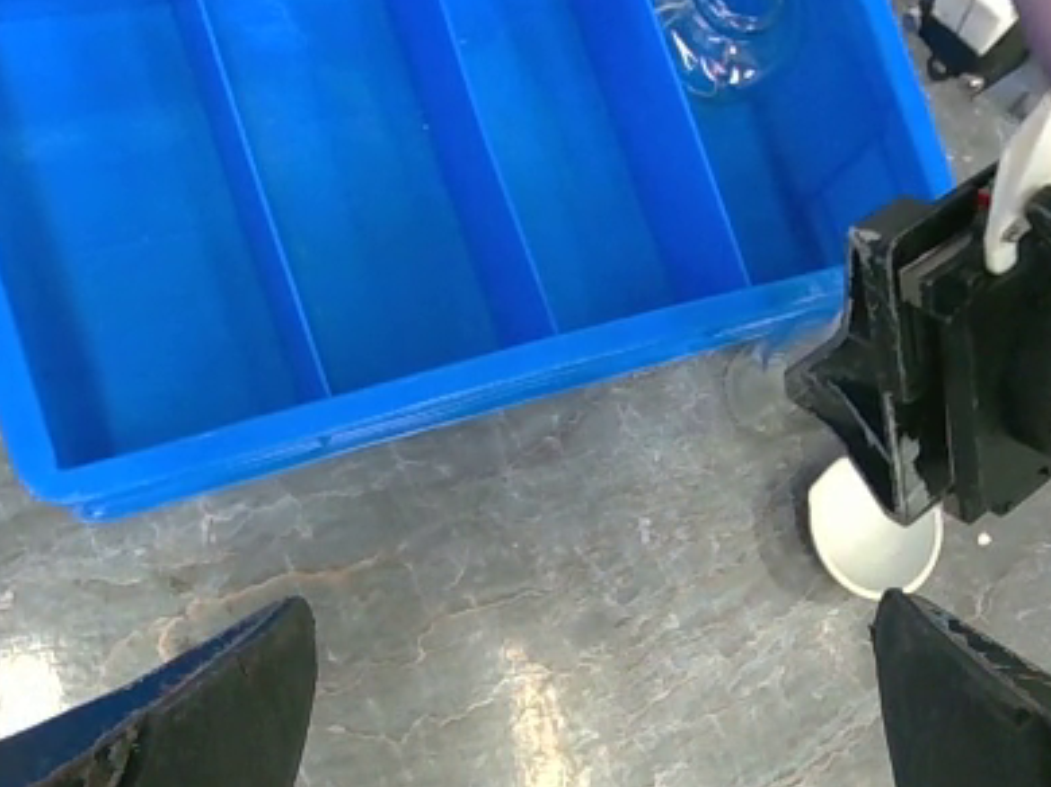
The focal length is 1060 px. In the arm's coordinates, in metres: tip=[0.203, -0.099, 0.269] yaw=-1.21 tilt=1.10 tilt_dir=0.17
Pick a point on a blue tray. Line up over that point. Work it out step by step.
Blue tray: pixel (311, 154)
Where the gripper would land: (354, 660)
Offset right in the image ≈ -0.025 m
Offset up in the image ≈ 0.193 m
Image right, in the arm's axes = (cos(yaw), sin(yaw)) = (cos(-1.21), sin(-1.21)) = (0.353, -0.936)
Image up, in the arm's axes = (-sin(yaw), cos(yaw)) = (0.936, 0.353)
Move = offset right · image right + offset up · image up = -0.025 · (0.353, -0.936) + 0.193 · (0.936, 0.353) = (0.172, 0.092) m
Goal = tip + move = (0.203, -0.099) + (0.172, 0.092) = (0.375, -0.007) m
Distance to move = √(0.172² + 0.092²) = 0.195 m
Already lined up (within 0.02 m)? 0.195 ≥ 0.02, so no
